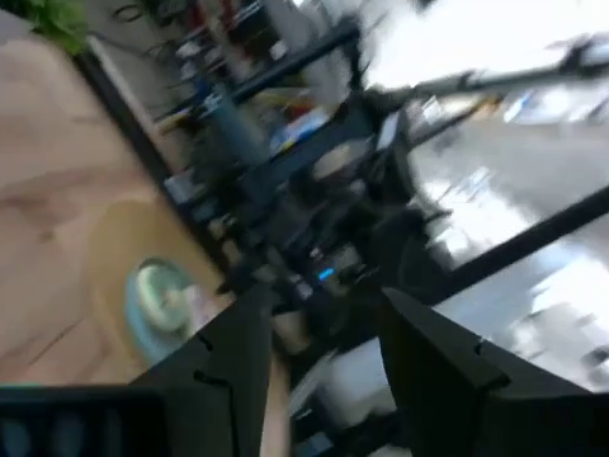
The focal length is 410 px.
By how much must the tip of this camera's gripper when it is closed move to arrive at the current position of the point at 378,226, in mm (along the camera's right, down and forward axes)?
(75, -22, 351)

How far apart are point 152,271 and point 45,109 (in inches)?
8.39

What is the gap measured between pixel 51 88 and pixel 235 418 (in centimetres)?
53.7

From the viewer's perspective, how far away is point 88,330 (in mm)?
339

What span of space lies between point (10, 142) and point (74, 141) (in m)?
0.092

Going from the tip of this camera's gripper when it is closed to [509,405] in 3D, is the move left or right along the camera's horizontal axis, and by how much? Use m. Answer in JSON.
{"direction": "right", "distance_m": 0.021}

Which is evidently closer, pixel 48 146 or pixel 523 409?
pixel 523 409

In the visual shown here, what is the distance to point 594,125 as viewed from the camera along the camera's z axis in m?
2.467

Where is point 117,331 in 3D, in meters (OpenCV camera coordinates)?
(-0.171, 0.094, 0.367)

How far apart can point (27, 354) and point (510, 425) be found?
0.323 m

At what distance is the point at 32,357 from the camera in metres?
0.282

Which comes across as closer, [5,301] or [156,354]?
[5,301]

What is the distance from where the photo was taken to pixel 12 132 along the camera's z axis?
378 millimetres

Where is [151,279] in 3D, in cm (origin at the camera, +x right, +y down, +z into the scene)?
(-16.8, 5.6, 44.5)

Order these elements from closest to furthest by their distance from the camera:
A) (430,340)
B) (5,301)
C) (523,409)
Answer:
(523,409)
(430,340)
(5,301)

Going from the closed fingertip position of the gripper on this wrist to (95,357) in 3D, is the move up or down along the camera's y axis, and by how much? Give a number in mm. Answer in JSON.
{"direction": "down", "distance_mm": 86}

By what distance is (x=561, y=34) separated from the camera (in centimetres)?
235.9

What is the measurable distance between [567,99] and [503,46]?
1.681 feet

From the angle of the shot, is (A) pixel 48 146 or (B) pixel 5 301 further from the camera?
(A) pixel 48 146

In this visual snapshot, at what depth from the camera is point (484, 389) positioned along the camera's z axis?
0.200 feet

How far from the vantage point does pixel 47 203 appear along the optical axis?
0.372 m

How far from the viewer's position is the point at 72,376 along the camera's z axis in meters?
0.303

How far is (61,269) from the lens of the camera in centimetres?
34.7

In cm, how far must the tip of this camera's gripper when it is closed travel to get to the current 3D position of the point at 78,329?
30.0

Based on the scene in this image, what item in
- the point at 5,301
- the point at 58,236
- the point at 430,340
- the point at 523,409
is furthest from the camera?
the point at 58,236

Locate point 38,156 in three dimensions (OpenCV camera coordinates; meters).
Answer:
(-0.262, -0.071, 0.394)

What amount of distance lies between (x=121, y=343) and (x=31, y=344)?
0.285ft
